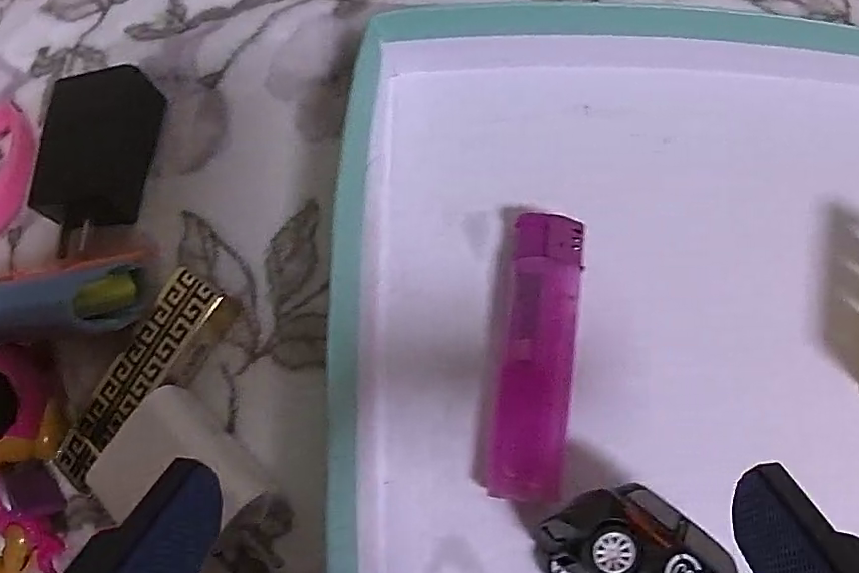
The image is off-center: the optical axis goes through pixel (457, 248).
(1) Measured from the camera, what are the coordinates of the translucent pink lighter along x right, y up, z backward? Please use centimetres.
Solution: (2.1, 0.6, -17.3)
